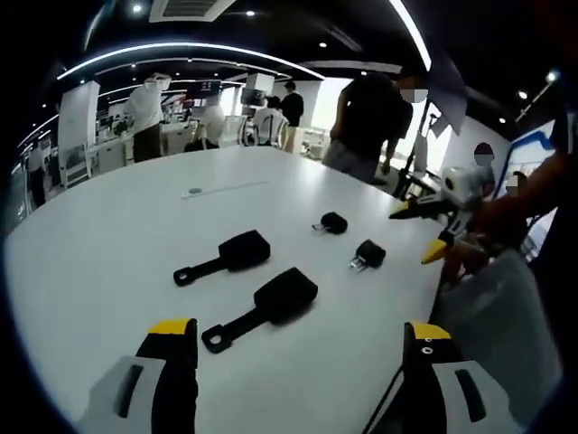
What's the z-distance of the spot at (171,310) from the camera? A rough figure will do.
190 millimetres
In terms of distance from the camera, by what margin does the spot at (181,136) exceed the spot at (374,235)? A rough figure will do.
1751 millimetres
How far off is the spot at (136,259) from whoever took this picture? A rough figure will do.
233 millimetres
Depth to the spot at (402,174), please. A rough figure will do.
1012 millimetres
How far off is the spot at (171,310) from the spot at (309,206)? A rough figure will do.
398 millimetres
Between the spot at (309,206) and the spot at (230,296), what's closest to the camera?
the spot at (230,296)
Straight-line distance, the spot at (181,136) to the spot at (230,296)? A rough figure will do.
2955 millimetres
